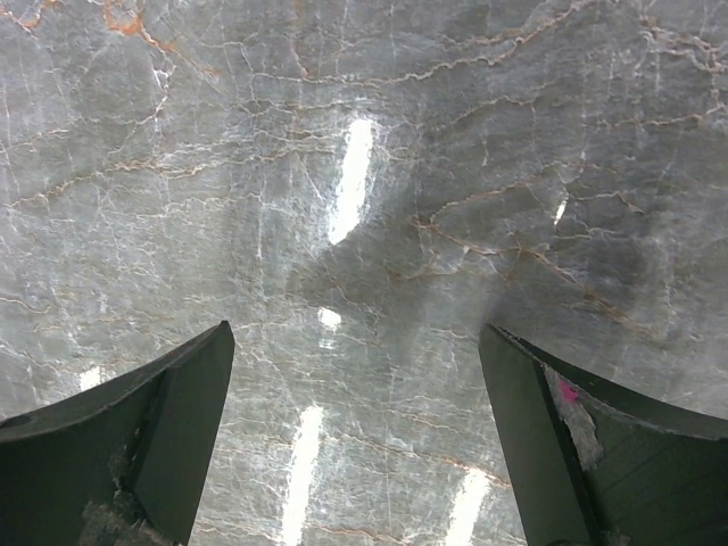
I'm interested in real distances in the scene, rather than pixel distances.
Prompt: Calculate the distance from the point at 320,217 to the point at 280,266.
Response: approx. 1.0 inches

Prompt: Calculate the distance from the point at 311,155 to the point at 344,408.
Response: approx. 3.9 inches

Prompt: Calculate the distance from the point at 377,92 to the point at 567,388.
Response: approx. 4.0 inches

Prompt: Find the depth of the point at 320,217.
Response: approx. 6.3 inches

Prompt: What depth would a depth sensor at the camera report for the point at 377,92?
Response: approx. 5.5 inches

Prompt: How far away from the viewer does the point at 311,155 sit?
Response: approx. 6.0 inches

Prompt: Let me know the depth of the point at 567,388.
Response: approx. 3.6 inches

